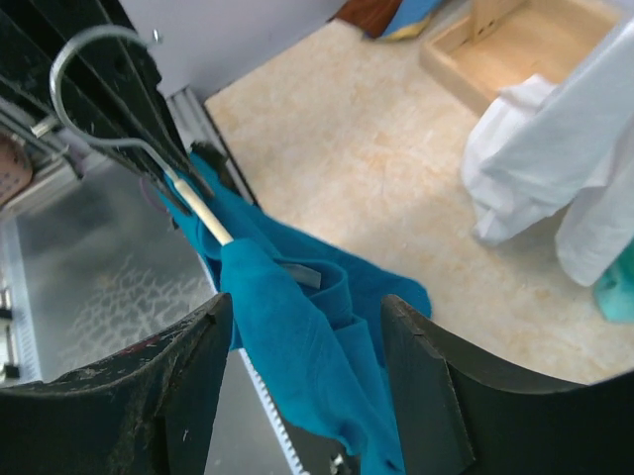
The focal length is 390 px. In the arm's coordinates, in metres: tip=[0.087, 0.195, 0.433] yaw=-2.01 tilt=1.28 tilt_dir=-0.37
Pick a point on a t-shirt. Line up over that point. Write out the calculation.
T-shirt: at (298, 337)
Spot straight below the gripper: (322, 309)
Error right in the image: about -0.011 m
Error up in the image: about -0.012 m
Image right, in the arm's axes = (cos(yaw), sin(yaw)) = (cos(-2.01), sin(-2.01)) = (-0.425, -0.905)
Image up, in the arm's axes = (-sin(yaw), cos(yaw)) = (0.905, -0.425)
Move = error right * image right + error up * image up = -0.011 * (-0.425, -0.905) + (-0.012) * (0.905, -0.425) = (-0.006, 0.015) m
Goal = tip + move = (0.087, 0.195) + (-0.006, 0.015) = (0.081, 0.210) m
Length of the move = sqrt((-0.006)^2 + 0.015^2) = 0.016 m
Lined up before moving (within 0.02 m)? 0.016 < 0.02, so yes
